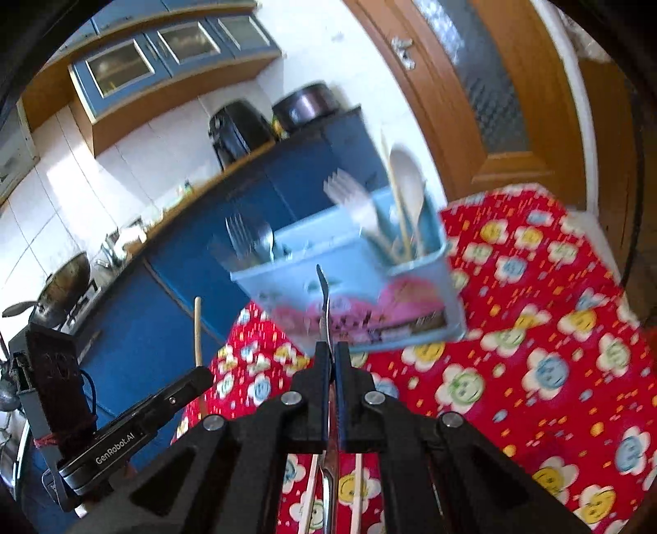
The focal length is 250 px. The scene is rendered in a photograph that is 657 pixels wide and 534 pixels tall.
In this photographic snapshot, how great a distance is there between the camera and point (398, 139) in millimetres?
1167

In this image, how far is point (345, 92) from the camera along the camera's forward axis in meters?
1.08

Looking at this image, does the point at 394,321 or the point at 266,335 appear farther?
the point at 266,335

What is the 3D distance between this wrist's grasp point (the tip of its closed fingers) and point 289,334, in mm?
147

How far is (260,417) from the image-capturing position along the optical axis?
6.9 centimetres

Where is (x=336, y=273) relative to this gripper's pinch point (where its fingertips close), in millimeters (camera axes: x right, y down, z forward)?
(4, -45, 56)

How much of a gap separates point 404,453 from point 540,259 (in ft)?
0.92

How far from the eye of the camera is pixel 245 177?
0.70 meters

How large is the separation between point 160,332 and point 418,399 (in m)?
0.62

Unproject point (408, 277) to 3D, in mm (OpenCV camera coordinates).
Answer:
(57, -6, 176)

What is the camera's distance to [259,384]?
0.934 feet

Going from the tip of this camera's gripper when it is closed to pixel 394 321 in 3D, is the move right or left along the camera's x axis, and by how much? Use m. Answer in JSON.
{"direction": "right", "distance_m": 0.055}

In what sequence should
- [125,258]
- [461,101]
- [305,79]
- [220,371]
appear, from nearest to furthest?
[220,371]
[125,258]
[461,101]
[305,79]

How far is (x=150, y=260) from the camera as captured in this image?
0.51 m

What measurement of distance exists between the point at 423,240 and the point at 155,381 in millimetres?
687

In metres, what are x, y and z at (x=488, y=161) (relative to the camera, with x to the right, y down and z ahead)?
(0.806, -0.632, 0.981)

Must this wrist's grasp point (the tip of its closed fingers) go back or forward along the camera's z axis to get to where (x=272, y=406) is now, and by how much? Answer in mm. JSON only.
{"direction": "back", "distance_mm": 54}

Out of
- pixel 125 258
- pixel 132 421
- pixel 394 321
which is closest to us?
pixel 132 421

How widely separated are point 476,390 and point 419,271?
0.11 meters

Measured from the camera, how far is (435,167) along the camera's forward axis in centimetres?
118.9

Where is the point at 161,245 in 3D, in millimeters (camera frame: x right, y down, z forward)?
(-426, -100, 529)

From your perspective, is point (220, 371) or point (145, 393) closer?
point (220, 371)

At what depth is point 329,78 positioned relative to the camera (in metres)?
1.04

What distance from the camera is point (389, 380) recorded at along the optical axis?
0.696 ft

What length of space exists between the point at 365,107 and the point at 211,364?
4.494 ft

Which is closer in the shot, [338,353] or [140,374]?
[338,353]

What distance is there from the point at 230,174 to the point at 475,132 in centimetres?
112.4
